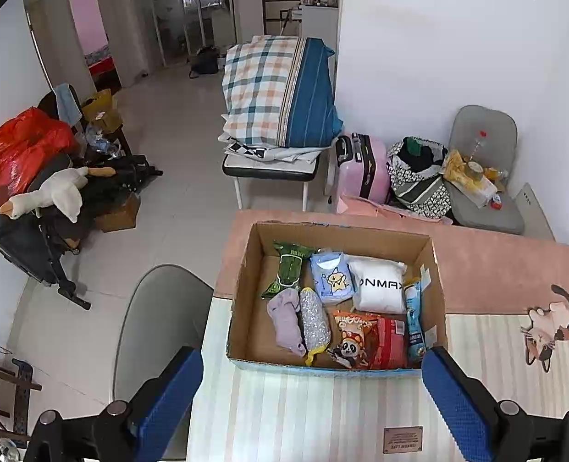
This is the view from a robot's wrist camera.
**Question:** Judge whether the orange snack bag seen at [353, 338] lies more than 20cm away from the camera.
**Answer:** Yes.

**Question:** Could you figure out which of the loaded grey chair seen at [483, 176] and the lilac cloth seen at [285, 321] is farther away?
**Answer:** The loaded grey chair.

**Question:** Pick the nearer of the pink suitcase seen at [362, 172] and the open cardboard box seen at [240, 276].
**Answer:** The open cardboard box.

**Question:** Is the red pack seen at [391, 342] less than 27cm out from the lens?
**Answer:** No.

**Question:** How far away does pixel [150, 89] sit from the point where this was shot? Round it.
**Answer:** 319cm.

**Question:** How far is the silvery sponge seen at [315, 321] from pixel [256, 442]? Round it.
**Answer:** 24cm.

